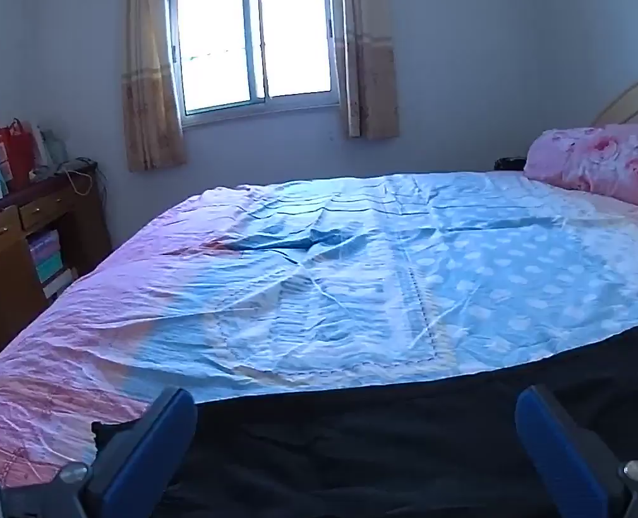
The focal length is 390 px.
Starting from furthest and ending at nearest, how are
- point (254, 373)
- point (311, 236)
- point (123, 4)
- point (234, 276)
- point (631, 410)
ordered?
point (123, 4)
point (311, 236)
point (234, 276)
point (254, 373)
point (631, 410)

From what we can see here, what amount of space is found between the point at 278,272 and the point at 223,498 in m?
0.442

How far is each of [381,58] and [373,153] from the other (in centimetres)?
57.2

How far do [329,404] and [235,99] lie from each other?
7.316 ft

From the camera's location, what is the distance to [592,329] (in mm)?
403

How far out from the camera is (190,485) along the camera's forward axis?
0.273 meters

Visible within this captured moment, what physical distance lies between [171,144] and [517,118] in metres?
2.133

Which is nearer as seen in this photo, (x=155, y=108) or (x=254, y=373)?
(x=254, y=373)

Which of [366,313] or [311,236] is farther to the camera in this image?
[311,236]

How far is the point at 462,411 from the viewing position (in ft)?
1.088

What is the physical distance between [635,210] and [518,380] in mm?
881

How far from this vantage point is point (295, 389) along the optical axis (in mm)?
398

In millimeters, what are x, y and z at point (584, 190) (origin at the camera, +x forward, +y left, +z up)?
(1059, -880, 242)

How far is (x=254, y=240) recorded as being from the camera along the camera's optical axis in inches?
33.17

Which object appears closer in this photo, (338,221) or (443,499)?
(443,499)

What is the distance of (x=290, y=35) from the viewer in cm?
207.1

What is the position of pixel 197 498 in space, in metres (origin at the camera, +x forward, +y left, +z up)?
(0.258, 0.103, -0.191)

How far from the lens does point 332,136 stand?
2.192 meters

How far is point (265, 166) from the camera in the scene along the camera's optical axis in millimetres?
2253

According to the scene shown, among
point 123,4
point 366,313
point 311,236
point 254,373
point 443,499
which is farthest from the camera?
point 123,4

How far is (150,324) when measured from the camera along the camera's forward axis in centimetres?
50.8

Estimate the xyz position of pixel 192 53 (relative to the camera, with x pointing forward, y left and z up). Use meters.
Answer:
(2.102, 0.814, 1.296)

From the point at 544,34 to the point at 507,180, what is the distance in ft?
4.569
